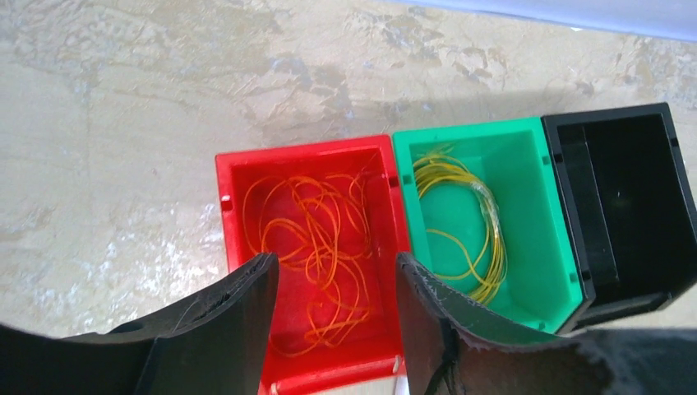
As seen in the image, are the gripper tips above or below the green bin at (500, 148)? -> below
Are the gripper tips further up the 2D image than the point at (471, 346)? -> yes
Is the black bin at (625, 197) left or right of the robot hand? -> right
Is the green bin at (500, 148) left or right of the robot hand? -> right
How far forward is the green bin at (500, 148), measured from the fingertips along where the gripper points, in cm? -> 15.6 centimetres
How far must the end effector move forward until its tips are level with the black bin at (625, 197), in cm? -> 14.4 centimetres
